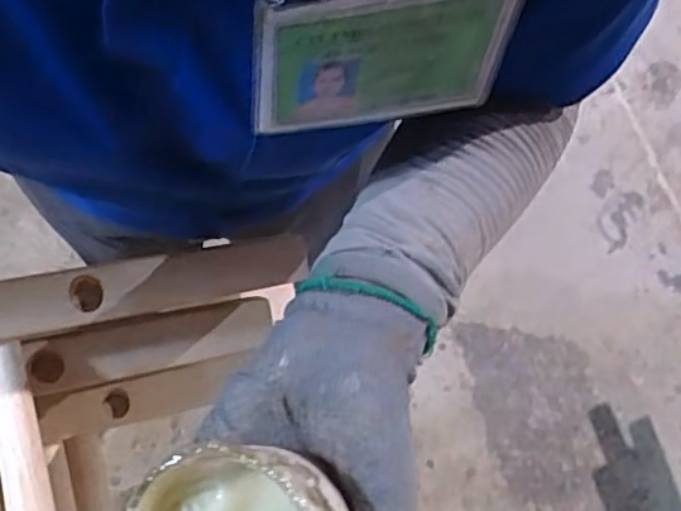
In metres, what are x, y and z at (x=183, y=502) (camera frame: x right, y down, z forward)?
(-0.061, 0.096, 0.275)

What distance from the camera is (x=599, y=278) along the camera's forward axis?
1.615 m

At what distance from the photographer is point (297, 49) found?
0.281 m

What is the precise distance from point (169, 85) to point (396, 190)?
4.98 inches

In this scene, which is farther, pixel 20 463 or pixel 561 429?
pixel 561 429

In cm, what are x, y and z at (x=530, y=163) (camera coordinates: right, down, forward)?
(9.1, -4.5, 39.4)

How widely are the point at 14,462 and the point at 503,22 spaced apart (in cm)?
30.0

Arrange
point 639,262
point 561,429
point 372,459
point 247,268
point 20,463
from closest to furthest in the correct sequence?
point 372,459, point 20,463, point 247,268, point 561,429, point 639,262

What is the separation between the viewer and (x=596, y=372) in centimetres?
151.0

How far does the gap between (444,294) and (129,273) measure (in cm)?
17.6

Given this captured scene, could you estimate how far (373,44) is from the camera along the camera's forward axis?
290 mm

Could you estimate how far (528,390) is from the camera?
1.476 metres

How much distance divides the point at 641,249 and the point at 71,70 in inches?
61.54

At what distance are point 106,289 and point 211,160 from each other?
10.7cm

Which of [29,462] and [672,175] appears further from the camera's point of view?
[672,175]

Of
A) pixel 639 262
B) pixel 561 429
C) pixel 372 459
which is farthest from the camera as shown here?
pixel 639 262

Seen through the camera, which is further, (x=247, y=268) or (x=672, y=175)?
(x=672, y=175)

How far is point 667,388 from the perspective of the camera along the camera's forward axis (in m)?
1.566

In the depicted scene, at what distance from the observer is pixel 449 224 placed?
354mm

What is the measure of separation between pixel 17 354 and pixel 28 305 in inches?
1.18

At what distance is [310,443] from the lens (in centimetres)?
29.6

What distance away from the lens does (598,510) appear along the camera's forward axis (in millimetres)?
1426

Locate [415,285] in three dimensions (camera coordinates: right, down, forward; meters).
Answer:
(0.030, 0.013, 0.325)
